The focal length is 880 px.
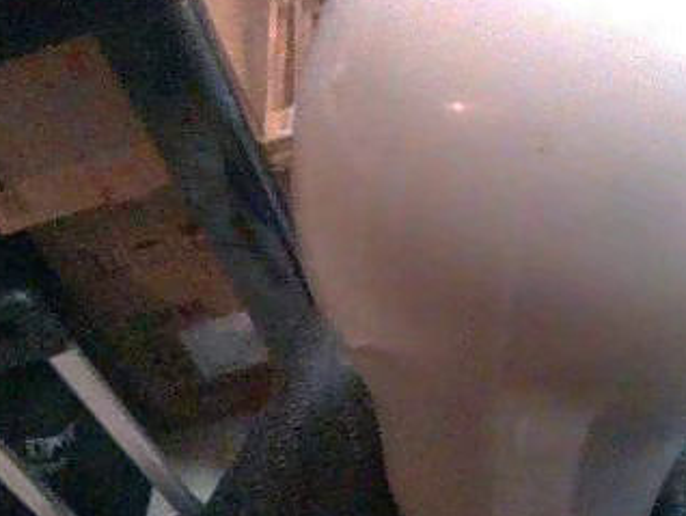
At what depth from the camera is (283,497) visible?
6.3 cm

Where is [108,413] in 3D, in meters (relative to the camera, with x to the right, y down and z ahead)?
(-0.207, 0.138, 0.797)

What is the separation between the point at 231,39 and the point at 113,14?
17.0 centimetres

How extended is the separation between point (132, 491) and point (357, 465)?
0.940 meters

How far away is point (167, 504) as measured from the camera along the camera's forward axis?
950mm

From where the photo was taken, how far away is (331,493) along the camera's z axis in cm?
6.4

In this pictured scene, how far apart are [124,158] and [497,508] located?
75.1cm

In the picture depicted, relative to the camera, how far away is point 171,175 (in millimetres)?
700

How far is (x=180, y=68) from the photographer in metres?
0.637

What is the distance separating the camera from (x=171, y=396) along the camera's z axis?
1059mm

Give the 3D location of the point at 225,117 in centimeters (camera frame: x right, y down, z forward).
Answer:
(-8.8, -10.6, 67.3)

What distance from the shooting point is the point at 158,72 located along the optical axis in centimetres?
63.7

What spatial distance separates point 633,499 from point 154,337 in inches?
37.98

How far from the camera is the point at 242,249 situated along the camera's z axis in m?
0.761

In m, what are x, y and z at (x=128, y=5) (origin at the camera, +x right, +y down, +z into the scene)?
(-0.142, -0.168, 0.596)

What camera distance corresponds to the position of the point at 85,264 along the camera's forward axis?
3.017 feet
